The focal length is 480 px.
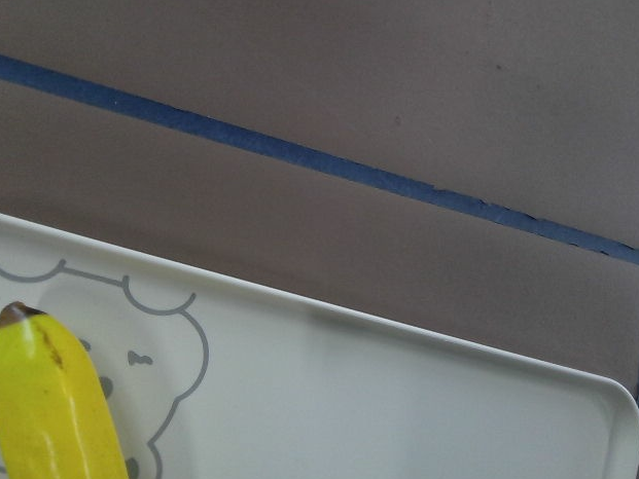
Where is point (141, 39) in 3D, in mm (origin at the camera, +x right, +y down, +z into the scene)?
(-80, -90, 215)

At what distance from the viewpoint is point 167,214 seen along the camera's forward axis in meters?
0.21

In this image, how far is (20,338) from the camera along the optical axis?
170mm

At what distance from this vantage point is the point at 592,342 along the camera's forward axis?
0.28 m

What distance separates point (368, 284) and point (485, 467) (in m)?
0.12

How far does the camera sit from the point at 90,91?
20.8cm

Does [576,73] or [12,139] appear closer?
[12,139]

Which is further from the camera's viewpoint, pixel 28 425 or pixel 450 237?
pixel 450 237

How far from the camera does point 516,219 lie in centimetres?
26.8

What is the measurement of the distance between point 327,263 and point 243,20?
12.3 cm

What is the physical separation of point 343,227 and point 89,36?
0.14 metres

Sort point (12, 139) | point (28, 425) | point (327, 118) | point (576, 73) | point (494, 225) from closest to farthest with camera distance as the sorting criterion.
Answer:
1. point (28, 425)
2. point (12, 139)
3. point (327, 118)
4. point (494, 225)
5. point (576, 73)

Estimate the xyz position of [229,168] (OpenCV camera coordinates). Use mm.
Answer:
(-42, -33, 224)

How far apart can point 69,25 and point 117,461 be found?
181 millimetres

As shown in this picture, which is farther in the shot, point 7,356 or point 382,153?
point 382,153

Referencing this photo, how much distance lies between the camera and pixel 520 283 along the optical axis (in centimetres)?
26.8

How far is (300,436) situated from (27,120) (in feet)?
0.60

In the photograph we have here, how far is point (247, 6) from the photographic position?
0.23 metres

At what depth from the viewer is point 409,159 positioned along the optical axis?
0.25m

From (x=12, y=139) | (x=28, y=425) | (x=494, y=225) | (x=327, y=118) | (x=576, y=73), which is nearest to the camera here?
(x=28, y=425)

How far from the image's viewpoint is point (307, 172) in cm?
23.4

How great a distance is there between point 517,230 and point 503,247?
0.043 ft

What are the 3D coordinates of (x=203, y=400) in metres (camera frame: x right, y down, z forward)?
(-0.052, 0.072, 0.214)
